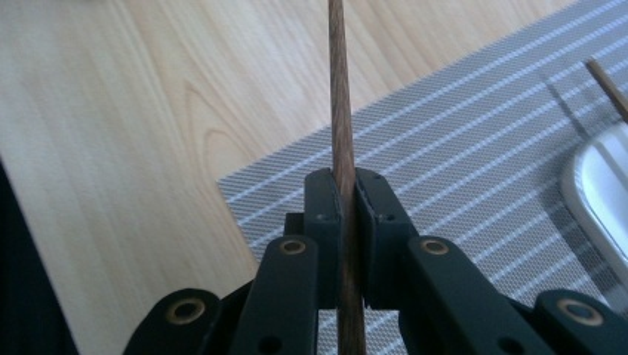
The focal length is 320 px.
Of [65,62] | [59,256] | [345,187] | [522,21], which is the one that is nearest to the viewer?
[345,187]

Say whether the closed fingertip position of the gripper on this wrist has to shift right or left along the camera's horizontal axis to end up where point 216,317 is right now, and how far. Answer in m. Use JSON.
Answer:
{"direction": "left", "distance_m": 0.025}

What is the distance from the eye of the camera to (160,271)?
0.513ft

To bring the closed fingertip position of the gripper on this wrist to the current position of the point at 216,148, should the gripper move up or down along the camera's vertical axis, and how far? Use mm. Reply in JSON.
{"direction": "up", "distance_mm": 22}

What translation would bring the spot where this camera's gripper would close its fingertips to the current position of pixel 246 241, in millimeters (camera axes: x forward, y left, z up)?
(50, 43, -26)

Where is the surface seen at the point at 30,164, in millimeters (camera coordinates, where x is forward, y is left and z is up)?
(163, 144, 6)

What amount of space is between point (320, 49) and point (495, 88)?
10.8 centimetres

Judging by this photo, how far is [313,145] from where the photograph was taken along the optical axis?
0.579 feet

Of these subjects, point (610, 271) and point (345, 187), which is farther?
point (610, 271)

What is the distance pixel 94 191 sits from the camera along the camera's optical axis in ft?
0.532

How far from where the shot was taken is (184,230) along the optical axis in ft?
0.530

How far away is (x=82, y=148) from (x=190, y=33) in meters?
0.087

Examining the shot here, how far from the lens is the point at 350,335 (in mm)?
79

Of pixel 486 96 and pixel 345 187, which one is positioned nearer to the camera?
pixel 345 187

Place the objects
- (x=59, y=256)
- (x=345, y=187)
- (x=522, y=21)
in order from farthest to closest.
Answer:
1. (x=522, y=21)
2. (x=59, y=256)
3. (x=345, y=187)

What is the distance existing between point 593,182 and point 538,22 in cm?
10.7

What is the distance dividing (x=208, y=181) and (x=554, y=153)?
0.648 ft

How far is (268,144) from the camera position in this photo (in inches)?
6.88

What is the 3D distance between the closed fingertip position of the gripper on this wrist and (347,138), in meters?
0.021

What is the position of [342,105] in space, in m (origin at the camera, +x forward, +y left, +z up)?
(0.120, -0.011, 0.026)

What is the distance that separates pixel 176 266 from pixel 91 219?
0.049m

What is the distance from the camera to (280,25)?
191mm

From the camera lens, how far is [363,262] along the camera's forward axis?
8.2 cm

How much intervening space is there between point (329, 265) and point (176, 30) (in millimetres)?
174

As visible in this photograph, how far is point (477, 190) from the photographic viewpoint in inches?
7.02

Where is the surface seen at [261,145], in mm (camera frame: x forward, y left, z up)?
(174, 28, 17)

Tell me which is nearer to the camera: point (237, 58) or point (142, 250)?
point (142, 250)
